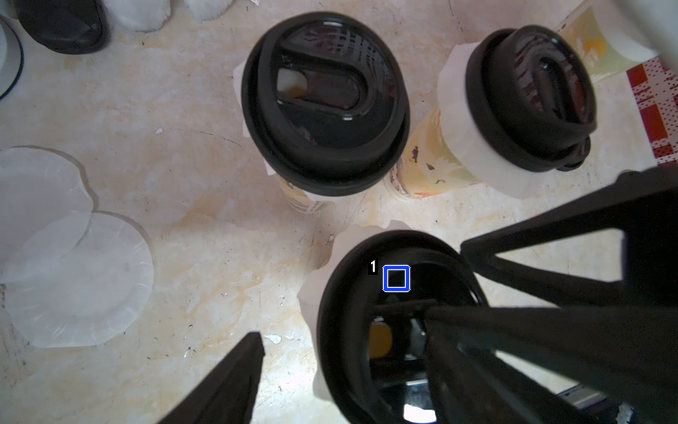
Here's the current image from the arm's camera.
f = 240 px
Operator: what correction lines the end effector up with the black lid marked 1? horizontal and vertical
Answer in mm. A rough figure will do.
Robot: right 23, up 17
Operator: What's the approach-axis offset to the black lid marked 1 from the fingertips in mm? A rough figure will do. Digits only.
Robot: 17
